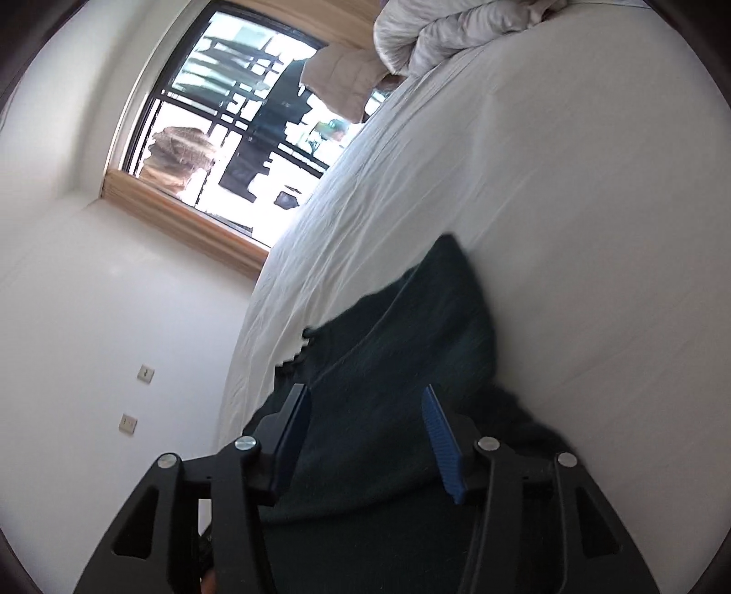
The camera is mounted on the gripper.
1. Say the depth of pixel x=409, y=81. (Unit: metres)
0.879 m.
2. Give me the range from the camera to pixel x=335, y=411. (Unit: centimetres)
22.3 cm.
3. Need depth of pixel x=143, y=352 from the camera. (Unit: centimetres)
119.4 cm.
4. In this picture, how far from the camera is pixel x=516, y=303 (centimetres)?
14.5 cm.
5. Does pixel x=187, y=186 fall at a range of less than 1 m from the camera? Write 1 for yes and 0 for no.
0
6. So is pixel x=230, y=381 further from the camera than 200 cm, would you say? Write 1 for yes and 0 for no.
0
